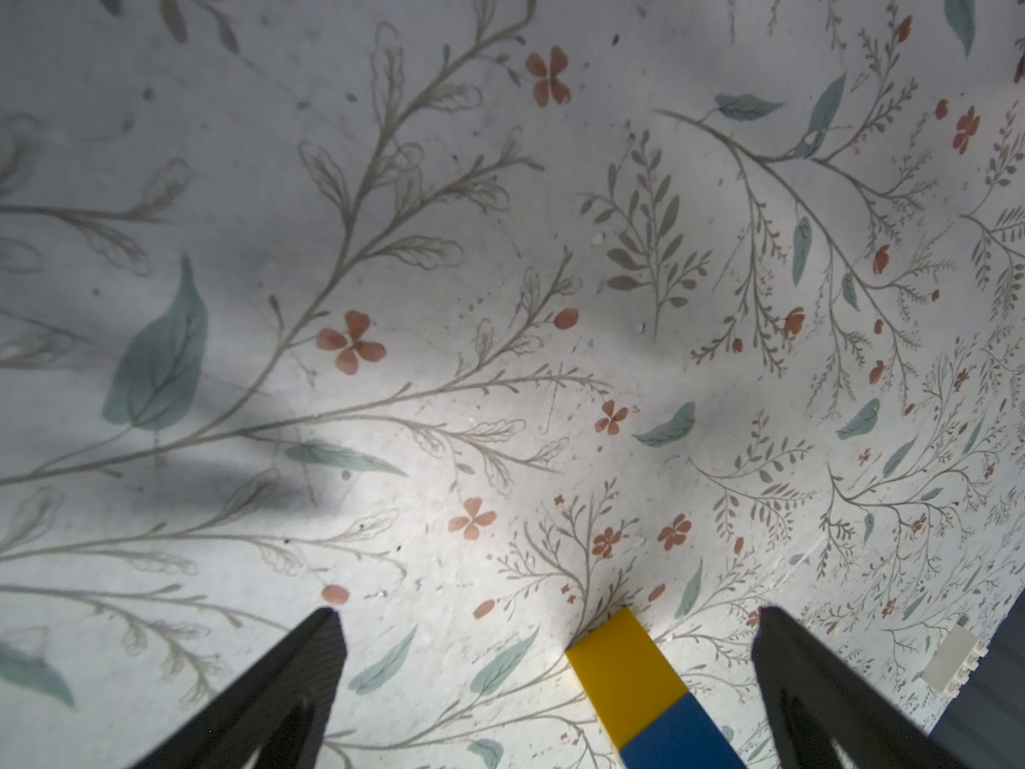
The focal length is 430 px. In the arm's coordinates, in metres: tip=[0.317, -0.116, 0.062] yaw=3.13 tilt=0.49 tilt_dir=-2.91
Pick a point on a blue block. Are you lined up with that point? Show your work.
Blue block: at (684, 741)
Spot straight below the gripper: (475, 509)
Gap right in the picture ≈ 0.050 m
Gap up in the picture ≈ -0.070 m
Picture right, in the arm's axes = (cos(yaw), sin(yaw)) = (cos(3.13), sin(3.13)) = (-1.000, 0.012)
Picture up, in the arm's axes = (-sin(yaw), cos(yaw)) = (-0.012, -1.000)
Move = gap right · picture right + gap up · picture up = 0.050 · (-1.000, 0.012) + (-0.070) · (-0.012, -1.000) = (-0.049, 0.071) m
New position = tip + move = (0.317, -0.116) + (-0.049, 0.071) = (0.268, -0.045) m
Length of the move = √((-0.049)² + 0.071²) = 0.086 m
Lined up (within 0.02 m)? 0.086 ≥ 0.02, so no
